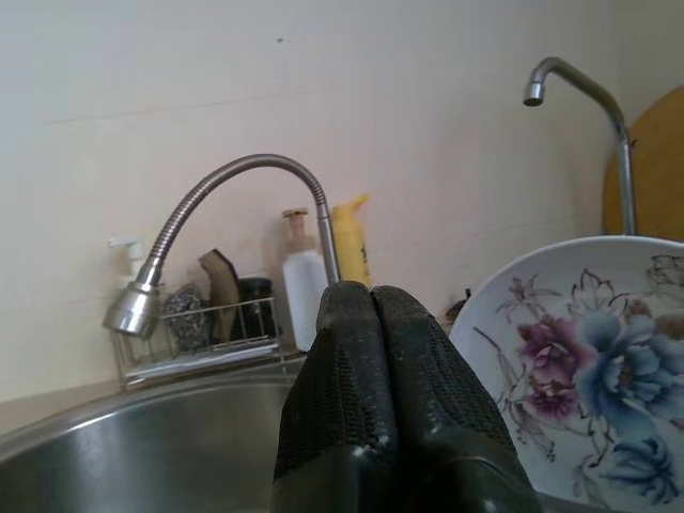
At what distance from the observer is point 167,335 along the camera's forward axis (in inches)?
21.31

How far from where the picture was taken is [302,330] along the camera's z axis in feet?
1.829

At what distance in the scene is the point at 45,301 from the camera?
22.15 inches

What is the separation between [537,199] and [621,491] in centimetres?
53.1

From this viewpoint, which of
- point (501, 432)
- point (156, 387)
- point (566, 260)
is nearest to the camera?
point (501, 432)

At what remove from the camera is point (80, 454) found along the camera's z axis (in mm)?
444

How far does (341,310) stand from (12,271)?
0.638m

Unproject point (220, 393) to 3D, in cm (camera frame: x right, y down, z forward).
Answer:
(-14.2, 15.8, 49.6)

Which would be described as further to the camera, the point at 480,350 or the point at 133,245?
the point at 133,245

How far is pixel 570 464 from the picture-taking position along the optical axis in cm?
28.4

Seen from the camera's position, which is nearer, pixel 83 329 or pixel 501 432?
pixel 501 432

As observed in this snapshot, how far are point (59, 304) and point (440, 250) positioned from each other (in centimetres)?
53.3

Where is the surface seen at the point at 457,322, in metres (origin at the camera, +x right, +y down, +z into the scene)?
(0.083, 0.049, 0.319)

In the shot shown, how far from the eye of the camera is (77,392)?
21.74 inches

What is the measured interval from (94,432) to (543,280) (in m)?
0.463

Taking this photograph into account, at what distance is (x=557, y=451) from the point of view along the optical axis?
289 mm

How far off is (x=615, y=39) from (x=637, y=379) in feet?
2.459

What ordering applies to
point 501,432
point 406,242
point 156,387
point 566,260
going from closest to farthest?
point 501,432
point 566,260
point 156,387
point 406,242

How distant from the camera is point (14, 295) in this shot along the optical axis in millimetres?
556

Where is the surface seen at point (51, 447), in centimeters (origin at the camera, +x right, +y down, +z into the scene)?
(-29.3, 19.2, 43.3)

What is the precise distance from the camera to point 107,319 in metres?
0.344

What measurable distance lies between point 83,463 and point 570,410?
45.7cm

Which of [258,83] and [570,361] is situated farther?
[258,83]
